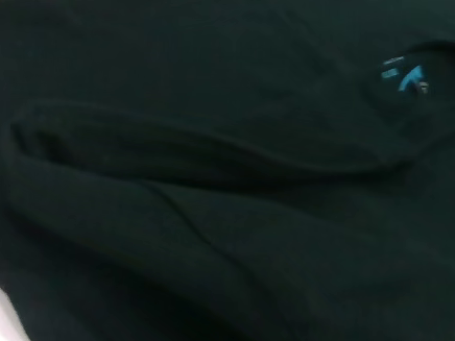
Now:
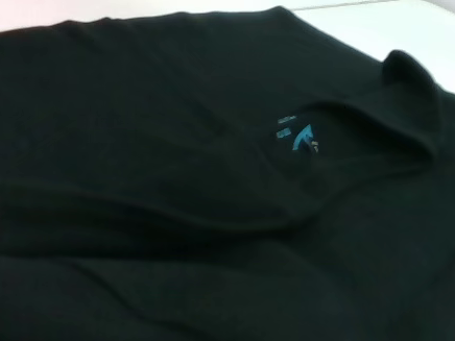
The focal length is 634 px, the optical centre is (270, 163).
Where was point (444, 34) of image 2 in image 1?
out of view
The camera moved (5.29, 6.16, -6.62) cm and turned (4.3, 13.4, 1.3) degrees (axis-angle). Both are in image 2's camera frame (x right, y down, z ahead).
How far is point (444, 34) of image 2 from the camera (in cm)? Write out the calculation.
Match in image 1: out of view, so can't triangulate
Estimated depth: about 83.1 cm
